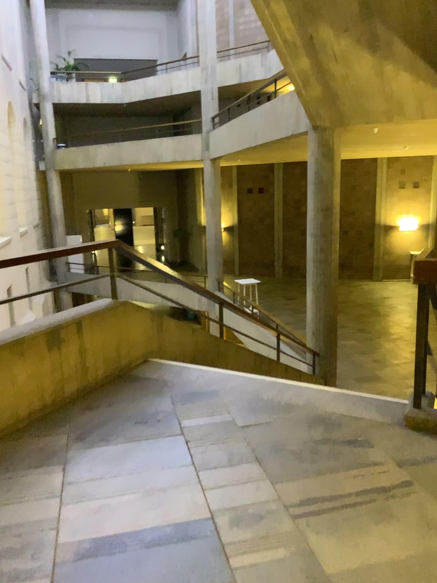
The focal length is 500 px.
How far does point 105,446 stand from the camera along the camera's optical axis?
2592mm

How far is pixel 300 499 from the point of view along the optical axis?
210 cm

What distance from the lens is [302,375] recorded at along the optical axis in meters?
3.58

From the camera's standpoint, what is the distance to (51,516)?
2044 millimetres

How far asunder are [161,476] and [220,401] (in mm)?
864

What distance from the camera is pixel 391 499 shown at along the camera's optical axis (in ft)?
6.86

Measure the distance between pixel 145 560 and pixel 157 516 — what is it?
24 centimetres

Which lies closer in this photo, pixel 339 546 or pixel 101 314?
pixel 339 546

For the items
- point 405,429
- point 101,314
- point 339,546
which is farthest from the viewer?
point 101,314

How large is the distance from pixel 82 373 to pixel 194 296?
5.50 ft

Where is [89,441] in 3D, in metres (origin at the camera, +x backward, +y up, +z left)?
(-2.64, -0.79, 0.68)

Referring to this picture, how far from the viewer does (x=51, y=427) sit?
2.80m

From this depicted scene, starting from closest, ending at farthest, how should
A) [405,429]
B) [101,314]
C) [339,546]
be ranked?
[339,546] < [405,429] < [101,314]

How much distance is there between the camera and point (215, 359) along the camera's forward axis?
402 cm

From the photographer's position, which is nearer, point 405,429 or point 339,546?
point 339,546

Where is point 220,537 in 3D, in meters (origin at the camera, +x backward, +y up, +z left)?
(-1.90, -0.93, -0.01)

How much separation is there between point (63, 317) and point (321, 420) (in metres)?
1.69

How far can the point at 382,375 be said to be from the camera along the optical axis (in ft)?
10.9

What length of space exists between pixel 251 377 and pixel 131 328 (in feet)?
3.13

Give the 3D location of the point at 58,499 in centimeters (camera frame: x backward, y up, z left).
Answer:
(-215, -90, 69)

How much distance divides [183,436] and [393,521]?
3.75ft

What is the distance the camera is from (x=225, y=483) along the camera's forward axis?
7.36 feet
